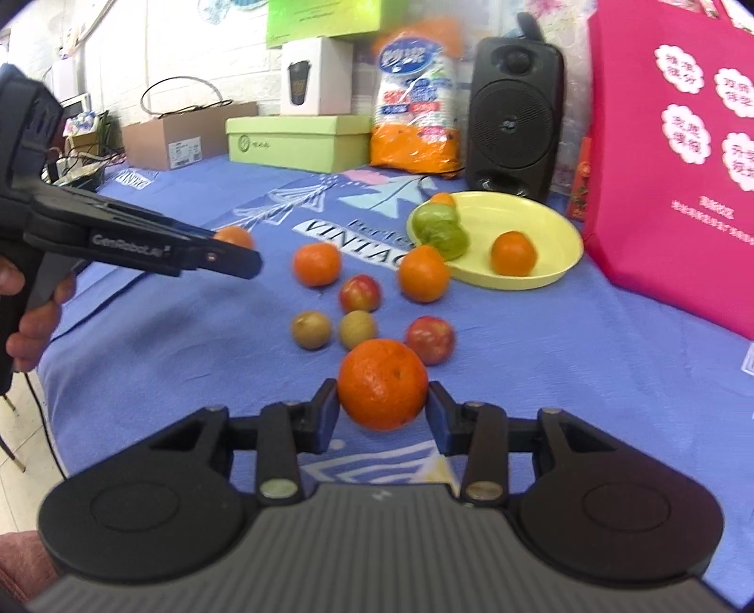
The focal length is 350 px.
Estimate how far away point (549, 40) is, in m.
0.38
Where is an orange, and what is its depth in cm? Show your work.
Pixel: (383, 379)
Edge pixels: (374, 429), (390, 339)
Apparent size = sqrt((390 - 374)^2 + (429 - 339)^2) = 91 px
Real size: about 3.5 cm
Depth = focal length * real size / apparent size = 350 * 3.5 / 91 = 13.5 cm
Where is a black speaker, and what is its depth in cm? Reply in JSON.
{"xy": [517, 86], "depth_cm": 35.4}
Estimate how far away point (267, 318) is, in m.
0.26
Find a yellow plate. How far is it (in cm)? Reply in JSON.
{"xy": [488, 216], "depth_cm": 39.9}
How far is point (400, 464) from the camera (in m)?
0.16
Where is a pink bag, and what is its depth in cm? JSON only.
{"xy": [668, 230], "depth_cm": 25.5}
